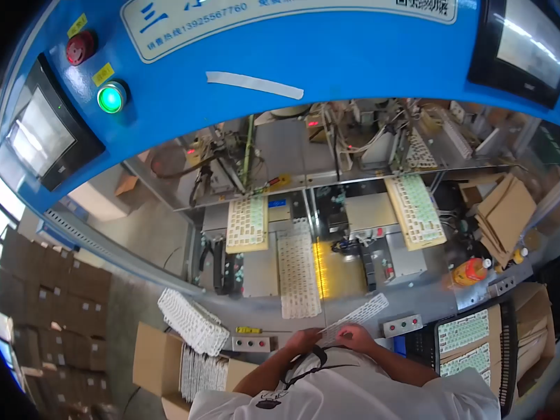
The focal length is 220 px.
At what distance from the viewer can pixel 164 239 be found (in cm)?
182.4

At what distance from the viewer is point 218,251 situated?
830mm

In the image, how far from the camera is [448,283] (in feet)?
2.089

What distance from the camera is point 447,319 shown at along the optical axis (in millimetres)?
569

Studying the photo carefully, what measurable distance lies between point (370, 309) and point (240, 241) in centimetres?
48.7

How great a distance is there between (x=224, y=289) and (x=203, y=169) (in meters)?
0.506

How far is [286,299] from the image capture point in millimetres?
750

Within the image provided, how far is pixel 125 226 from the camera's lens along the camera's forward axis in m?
1.971

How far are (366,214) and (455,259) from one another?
0.558 meters

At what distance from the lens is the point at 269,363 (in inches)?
17.96

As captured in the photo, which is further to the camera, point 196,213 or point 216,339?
point 196,213

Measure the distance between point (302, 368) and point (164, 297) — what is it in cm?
72.6

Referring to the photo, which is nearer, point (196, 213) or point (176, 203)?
point (176, 203)

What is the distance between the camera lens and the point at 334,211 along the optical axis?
0.930 metres

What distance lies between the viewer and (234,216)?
76.4cm

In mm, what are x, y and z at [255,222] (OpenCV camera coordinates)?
(-84, 42, 734)

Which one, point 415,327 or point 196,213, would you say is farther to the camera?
point 196,213

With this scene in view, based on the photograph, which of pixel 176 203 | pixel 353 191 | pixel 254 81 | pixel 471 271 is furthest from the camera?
pixel 353 191

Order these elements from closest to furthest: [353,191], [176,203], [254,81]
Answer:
[254,81], [176,203], [353,191]

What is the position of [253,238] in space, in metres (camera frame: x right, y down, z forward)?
(-0.088, 0.092, 0.704)

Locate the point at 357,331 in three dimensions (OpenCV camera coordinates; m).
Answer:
(0.215, 0.352, 0.518)

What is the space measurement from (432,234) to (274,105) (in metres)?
0.655

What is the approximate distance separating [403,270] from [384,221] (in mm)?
192
